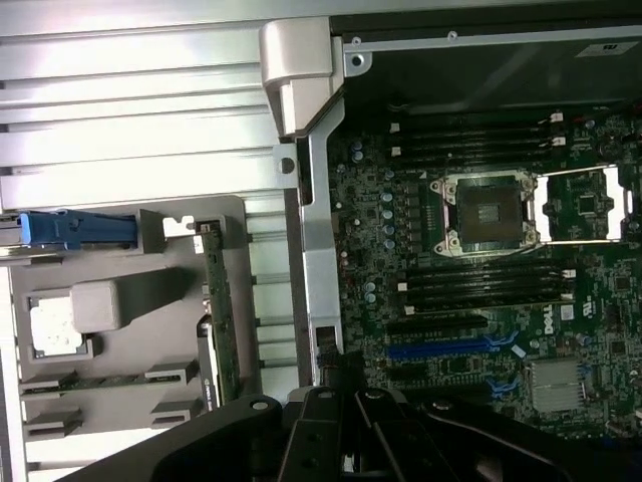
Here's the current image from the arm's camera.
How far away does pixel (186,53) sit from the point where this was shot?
14.3 inches

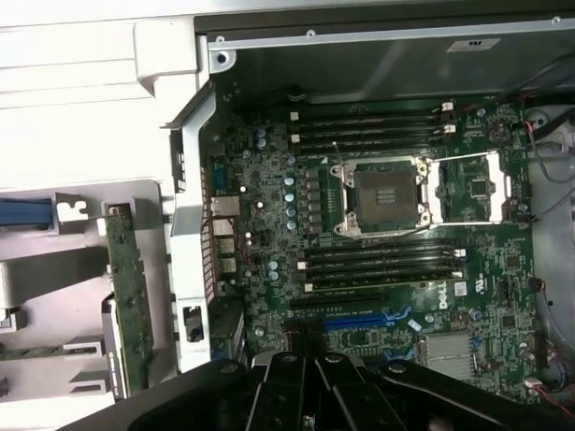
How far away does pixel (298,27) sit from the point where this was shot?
8.0 inches

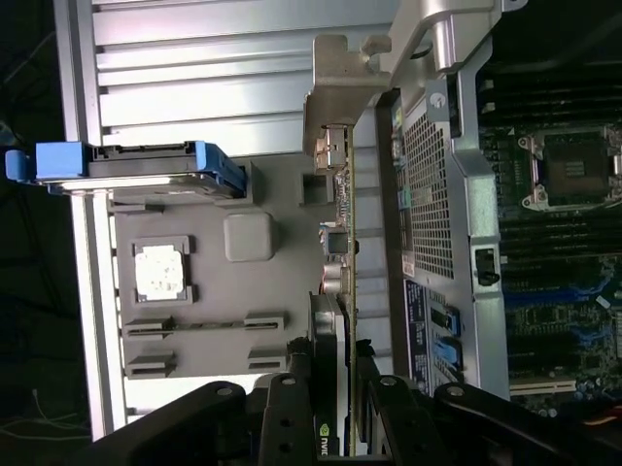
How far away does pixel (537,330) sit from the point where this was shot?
14.0 inches

